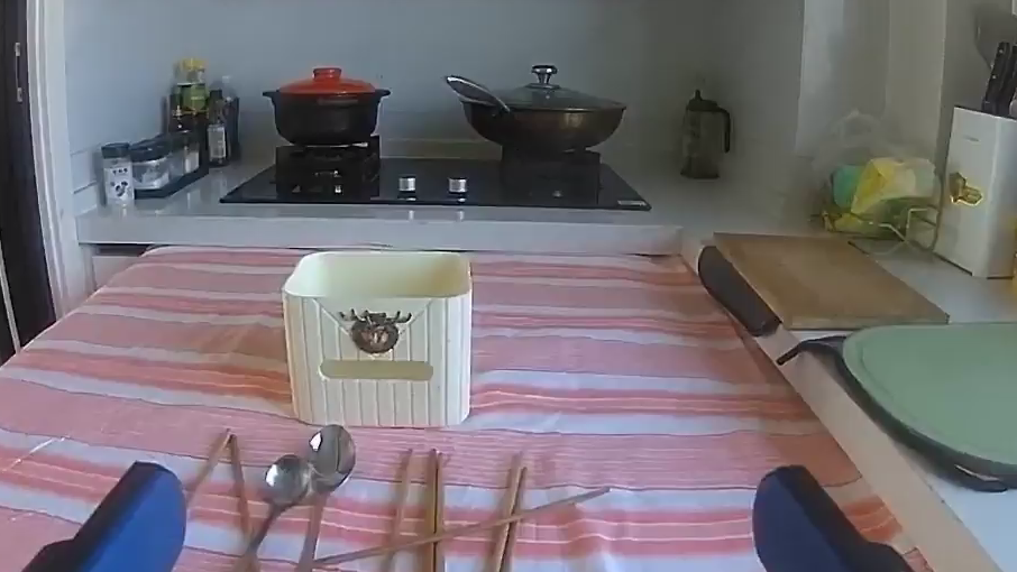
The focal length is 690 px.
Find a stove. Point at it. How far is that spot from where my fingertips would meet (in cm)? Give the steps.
Where the fingertips would meet: pixel (471, 451), depth ≈ 12.9 cm
Stove: pixel (324, 172), depth ≈ 130.6 cm
Forward = object depth - fingertip depth = 130.6 - 12.9 = 117.7 cm
Right of the fingertips ≈ -27.4 cm
Down from the fingertips ≈ -21.0 cm
Straight-line distance = √(forward² + right² + down²) = √(117.7² + (-27.4)² + (-21.0)²) = 122.7 cm
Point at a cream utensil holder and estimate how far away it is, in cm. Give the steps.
Position in the image: (375, 324)
Edges: (286, 339), (469, 339)
Apparent span = 469 - 286 = 183 px
Actual span ≈ 15.7 cm
Depth = focal length · actual span / apparent span = 690 · 15.7 / 183 = 59.2 cm
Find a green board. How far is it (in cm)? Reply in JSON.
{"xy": [1011, 399], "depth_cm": 47.2}
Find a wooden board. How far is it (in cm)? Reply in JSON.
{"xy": [817, 283], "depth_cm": 75.9}
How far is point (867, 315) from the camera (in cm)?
66.1
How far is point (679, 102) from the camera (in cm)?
157.4
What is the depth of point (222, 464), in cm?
53.3
